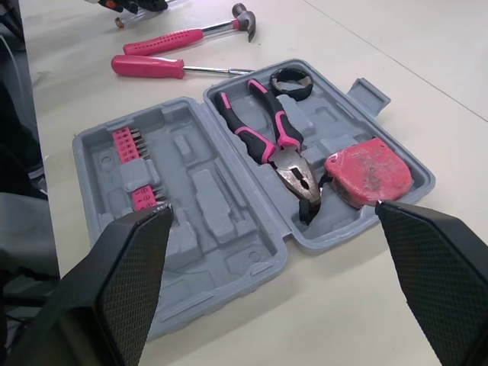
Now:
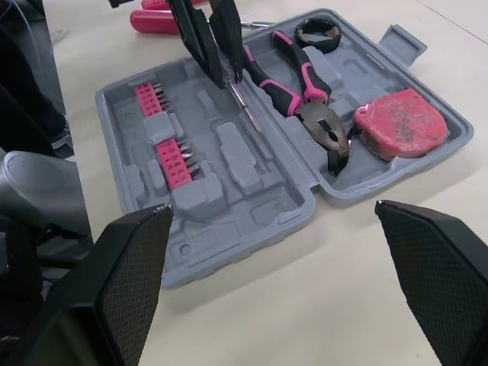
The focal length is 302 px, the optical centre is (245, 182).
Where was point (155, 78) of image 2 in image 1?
[133, 123]
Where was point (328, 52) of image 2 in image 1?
[301, 100]
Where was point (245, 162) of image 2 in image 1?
[219, 210]
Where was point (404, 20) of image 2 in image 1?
[371, 70]
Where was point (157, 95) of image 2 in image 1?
[134, 140]
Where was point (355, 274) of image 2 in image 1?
[328, 324]
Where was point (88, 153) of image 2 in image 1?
[63, 198]
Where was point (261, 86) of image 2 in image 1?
[237, 133]
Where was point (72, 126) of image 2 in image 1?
[48, 170]
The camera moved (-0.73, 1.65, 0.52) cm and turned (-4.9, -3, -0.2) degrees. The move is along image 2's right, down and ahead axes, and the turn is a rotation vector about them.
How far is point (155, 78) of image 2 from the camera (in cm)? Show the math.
In image 1: (133, 123)
Lens distortion: small
With the camera's turn undone = (133, 123) rotated by (4.9, 3, 0.2) degrees = (149, 97)
Shift in y = 97 - 78 = 19 px
Pixels from centre = 97 - 182 = -85 px
Depth = (focal length * move down - pixels from centre * move ahead) / shift = (302 * 1.65 - (-85) * 0.52) / 19 = (498.3 - (-44.2)) / 19 = 542.5 / 19 = 28.6 cm
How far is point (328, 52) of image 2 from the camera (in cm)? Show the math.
In image 1: (301, 100)
Lens distortion: small
With the camera's turn undone = (301, 100) rotated by (4.9, 3, 0.2) degrees = (320, 71)
Shift in y = 71 - 52 = 19 px
Pixels from centre = 71 - 182 = -111 px
Depth = (focal length * move down - pixels from centre * move ahead) / shift = (302 * 1.65 - (-111) * 0.52) / 19 = (498.3 - (-57.72)) / 19 = 556.02 / 19 = 29.3 cm
